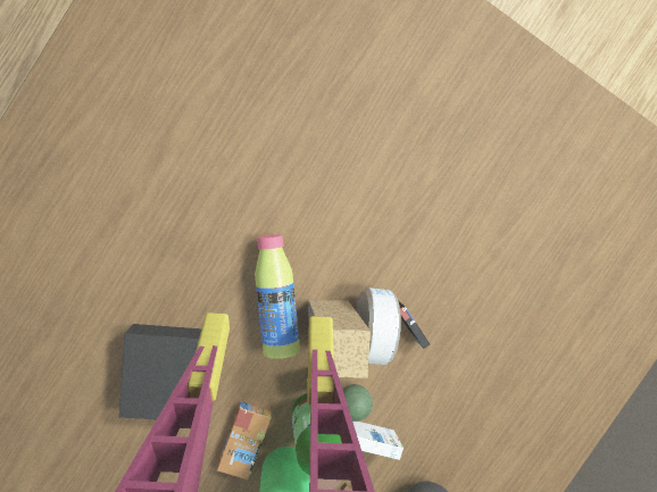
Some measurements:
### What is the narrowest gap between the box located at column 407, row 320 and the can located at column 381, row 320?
1cm.

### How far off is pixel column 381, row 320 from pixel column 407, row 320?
7cm.

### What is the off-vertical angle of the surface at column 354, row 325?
1 degree.

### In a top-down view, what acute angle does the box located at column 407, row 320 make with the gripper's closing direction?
54 degrees.

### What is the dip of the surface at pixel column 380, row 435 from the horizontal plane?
90 degrees.

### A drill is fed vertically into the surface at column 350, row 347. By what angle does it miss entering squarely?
0 degrees.

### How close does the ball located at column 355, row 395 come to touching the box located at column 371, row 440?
1cm.

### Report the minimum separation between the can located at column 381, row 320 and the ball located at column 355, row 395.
4cm.

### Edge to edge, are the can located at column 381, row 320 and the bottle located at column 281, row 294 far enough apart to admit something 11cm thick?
No.

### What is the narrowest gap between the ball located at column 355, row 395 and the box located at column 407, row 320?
8cm.

